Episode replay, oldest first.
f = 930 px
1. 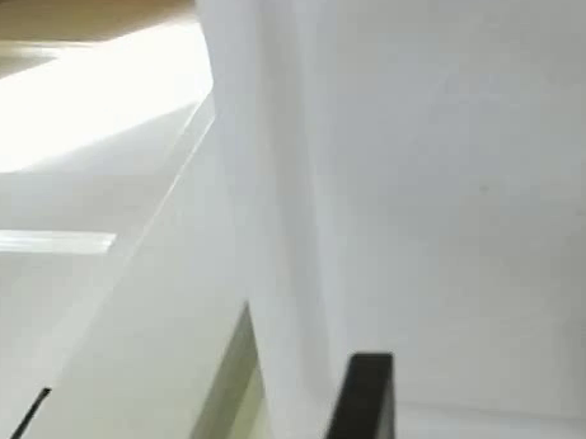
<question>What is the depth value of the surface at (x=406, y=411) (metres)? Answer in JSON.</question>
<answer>{"answer_m": 0.267}</answer>
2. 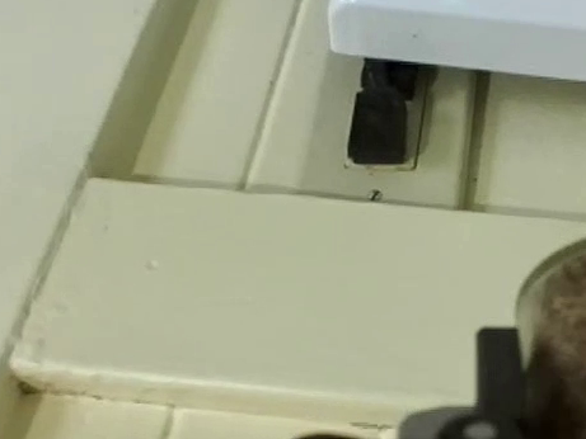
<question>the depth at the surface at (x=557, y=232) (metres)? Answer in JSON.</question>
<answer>{"answer_m": 0.395}</answer>
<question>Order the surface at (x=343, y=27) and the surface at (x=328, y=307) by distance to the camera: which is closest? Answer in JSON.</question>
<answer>{"answer": "surface at (x=328, y=307)"}</answer>
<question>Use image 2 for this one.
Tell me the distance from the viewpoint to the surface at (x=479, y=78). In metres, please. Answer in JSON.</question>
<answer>{"answer_m": 0.476}</answer>
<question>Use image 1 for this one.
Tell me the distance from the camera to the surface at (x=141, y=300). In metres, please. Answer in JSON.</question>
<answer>{"answer_m": 0.580}</answer>
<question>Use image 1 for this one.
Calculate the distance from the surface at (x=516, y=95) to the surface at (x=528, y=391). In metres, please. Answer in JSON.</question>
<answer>{"answer_m": 0.094}</answer>
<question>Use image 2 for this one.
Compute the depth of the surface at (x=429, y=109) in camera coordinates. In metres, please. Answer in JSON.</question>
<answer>{"answer_m": 0.461}</answer>
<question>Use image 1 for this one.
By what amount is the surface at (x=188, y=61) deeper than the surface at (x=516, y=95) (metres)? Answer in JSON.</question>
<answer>{"answer_m": 0.943}</answer>
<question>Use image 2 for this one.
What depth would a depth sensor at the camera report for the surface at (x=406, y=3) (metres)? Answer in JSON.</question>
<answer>{"answer_m": 0.429}</answer>
